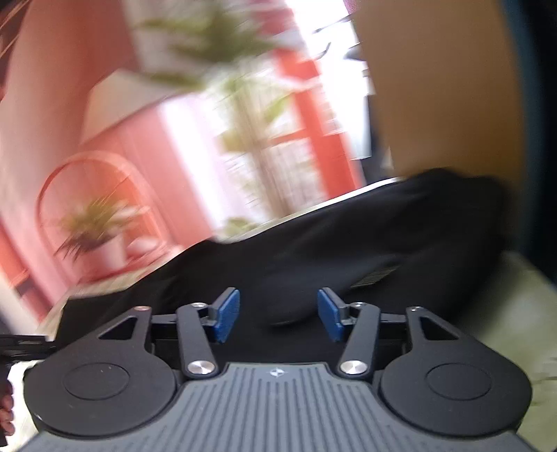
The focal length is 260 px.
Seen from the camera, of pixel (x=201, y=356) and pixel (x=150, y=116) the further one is pixel (x=150, y=116).
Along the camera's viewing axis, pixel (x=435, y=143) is 358 mm out.
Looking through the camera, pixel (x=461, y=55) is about 233 mm away.
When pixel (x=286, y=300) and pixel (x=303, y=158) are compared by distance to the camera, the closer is pixel (x=286, y=300).
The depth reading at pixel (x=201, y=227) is 631 mm.
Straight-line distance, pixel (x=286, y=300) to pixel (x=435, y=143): 351 mm.
